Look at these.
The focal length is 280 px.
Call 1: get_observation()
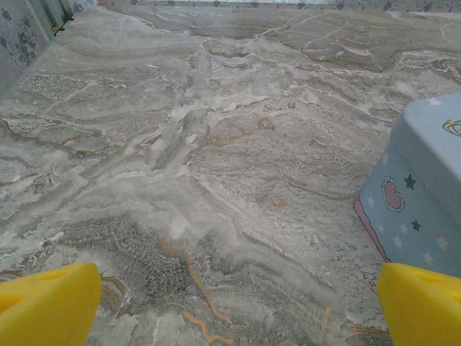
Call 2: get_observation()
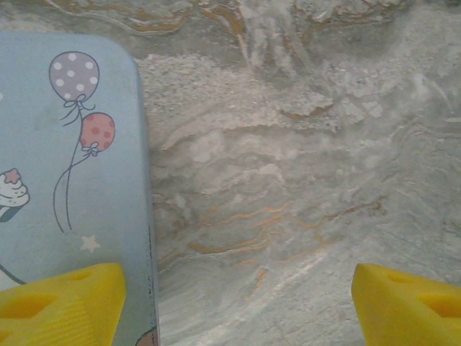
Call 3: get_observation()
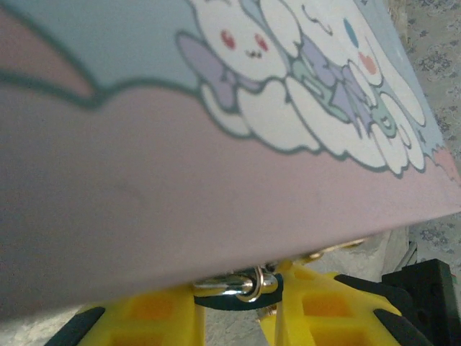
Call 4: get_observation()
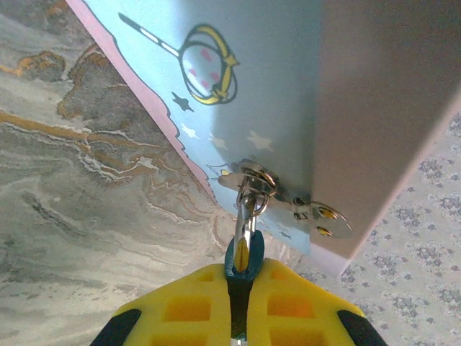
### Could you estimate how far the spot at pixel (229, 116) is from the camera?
around 69 millimetres

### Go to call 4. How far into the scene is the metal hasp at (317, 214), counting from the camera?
around 90 millimetres

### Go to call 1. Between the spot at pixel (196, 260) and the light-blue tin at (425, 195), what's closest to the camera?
the light-blue tin at (425, 195)

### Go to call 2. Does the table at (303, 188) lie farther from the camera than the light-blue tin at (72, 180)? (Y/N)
Y

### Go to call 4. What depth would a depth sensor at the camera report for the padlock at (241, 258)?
around 79 millimetres

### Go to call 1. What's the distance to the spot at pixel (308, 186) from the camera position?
around 189 millimetres

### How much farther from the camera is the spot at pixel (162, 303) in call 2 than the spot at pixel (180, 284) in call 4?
95 millimetres

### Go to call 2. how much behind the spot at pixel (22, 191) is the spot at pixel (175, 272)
around 69 millimetres

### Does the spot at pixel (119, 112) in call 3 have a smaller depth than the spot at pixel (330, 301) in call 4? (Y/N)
Y

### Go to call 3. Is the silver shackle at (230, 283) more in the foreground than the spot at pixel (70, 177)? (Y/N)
N

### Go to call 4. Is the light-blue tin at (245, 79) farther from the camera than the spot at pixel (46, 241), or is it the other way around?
the spot at pixel (46, 241)

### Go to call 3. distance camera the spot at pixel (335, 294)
around 70 millimetres

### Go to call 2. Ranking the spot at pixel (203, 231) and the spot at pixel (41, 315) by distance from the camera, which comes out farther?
the spot at pixel (203, 231)

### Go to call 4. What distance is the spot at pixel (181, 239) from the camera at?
around 148 millimetres

